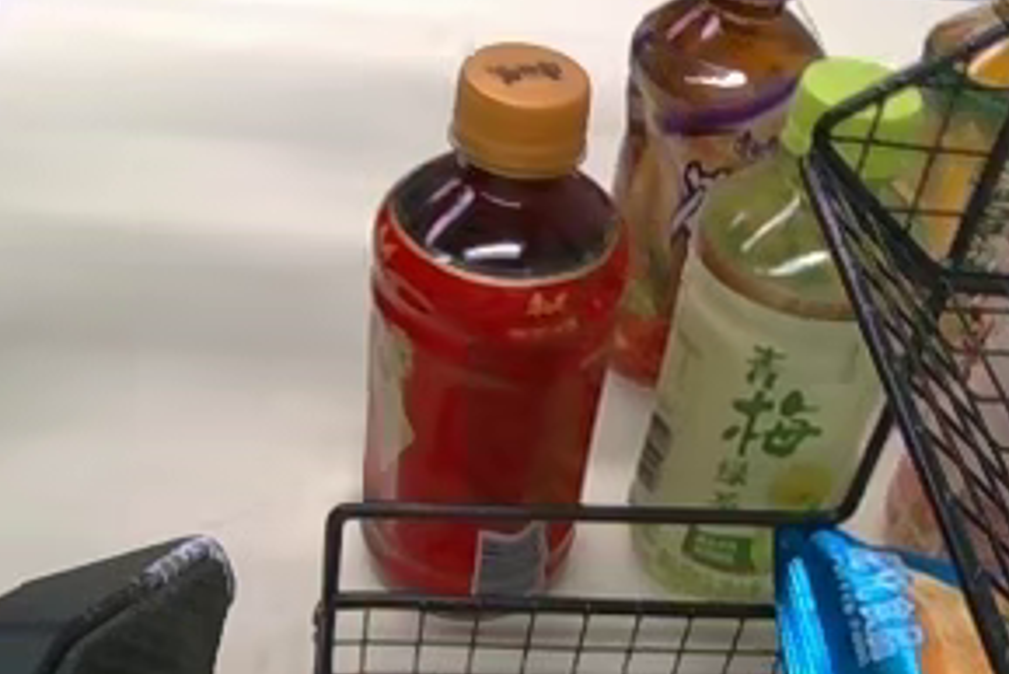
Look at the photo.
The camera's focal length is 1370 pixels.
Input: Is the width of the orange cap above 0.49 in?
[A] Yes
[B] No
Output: A
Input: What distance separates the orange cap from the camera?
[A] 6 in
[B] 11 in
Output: B
